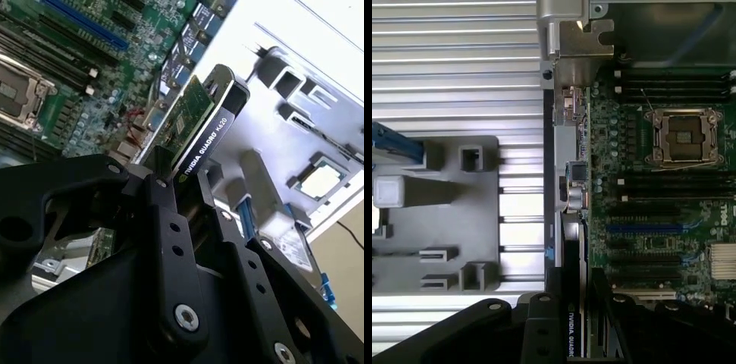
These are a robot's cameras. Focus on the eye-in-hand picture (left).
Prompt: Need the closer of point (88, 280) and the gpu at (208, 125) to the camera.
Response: Point (88, 280)

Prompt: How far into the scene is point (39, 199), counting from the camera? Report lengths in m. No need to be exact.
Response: 0.07 m

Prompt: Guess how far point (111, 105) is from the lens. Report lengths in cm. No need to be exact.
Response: 35 cm

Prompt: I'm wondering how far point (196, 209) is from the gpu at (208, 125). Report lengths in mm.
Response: 36 mm

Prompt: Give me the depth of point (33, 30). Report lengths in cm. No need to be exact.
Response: 31 cm

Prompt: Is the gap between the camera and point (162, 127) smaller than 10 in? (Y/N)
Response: Y

